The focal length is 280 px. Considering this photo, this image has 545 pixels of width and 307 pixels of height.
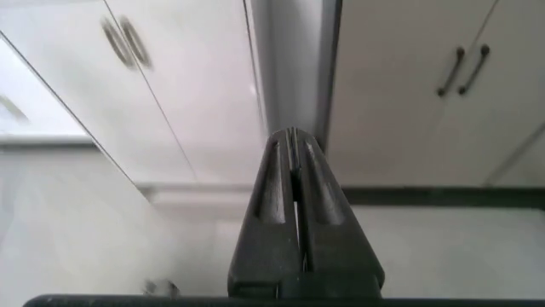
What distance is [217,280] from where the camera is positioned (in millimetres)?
962

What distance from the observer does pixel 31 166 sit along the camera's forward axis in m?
1.32
